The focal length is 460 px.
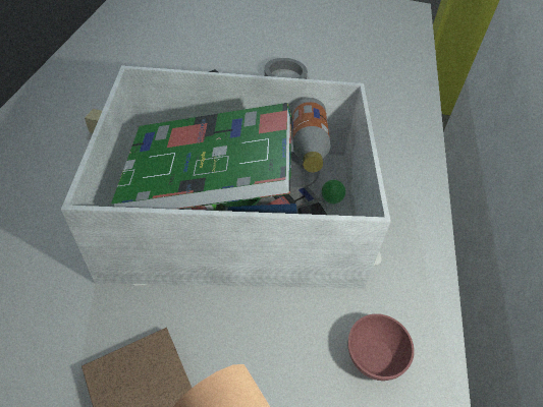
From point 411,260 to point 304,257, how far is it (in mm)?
212

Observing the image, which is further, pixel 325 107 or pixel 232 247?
pixel 325 107

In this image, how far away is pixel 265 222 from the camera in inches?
22.87

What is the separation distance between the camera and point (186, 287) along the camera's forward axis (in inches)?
27.53

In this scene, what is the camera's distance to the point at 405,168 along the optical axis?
88.4cm

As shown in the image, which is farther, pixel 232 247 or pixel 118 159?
pixel 118 159

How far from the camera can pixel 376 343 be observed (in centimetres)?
64.7

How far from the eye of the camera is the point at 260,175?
58.1cm

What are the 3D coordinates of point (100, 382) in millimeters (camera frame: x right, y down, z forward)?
(-207, 217, 590)

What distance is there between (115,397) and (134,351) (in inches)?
2.24

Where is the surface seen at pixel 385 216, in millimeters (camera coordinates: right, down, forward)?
(148, 17, 581)

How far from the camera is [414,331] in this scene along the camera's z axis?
0.67 metres

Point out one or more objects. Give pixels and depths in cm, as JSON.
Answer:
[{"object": "box", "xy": [137, 405], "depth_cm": 57.4}, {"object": "book", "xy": [209, 160], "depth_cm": 62.3}, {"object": "ball", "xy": [333, 191], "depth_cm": 77.9}, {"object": "bowl", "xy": [380, 347], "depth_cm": 64.4}]

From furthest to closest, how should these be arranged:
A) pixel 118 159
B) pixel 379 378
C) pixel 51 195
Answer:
pixel 51 195
pixel 118 159
pixel 379 378

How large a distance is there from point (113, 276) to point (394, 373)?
0.41 metres

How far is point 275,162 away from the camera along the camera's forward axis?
0.59 meters

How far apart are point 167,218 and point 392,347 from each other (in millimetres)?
356

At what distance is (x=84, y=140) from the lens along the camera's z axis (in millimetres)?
888
